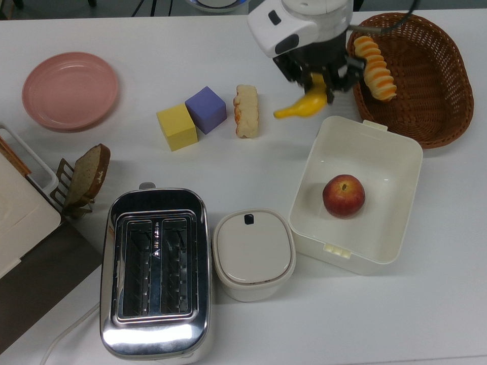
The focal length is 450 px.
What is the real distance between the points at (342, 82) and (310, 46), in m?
0.121
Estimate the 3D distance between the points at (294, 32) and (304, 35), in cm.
1.6
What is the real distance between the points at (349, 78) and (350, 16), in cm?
11.4
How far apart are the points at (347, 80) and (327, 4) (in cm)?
17.1
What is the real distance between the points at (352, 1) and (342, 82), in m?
0.163
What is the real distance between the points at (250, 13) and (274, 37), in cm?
5.3
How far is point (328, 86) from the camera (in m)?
0.691
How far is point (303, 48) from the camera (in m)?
0.594
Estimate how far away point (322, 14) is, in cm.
52.1
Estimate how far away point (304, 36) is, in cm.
54.6
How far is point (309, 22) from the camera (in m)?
0.529
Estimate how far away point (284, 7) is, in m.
0.543
